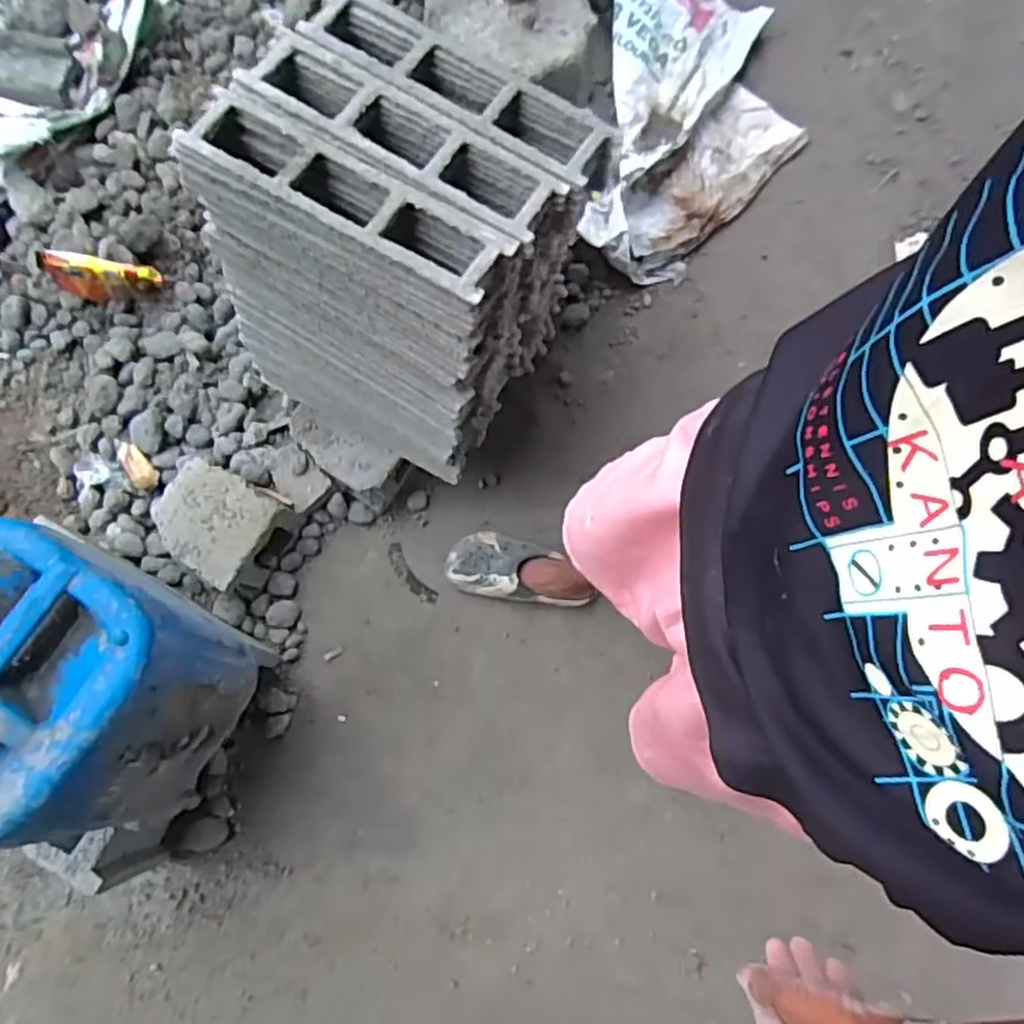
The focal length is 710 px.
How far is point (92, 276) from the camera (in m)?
1.305
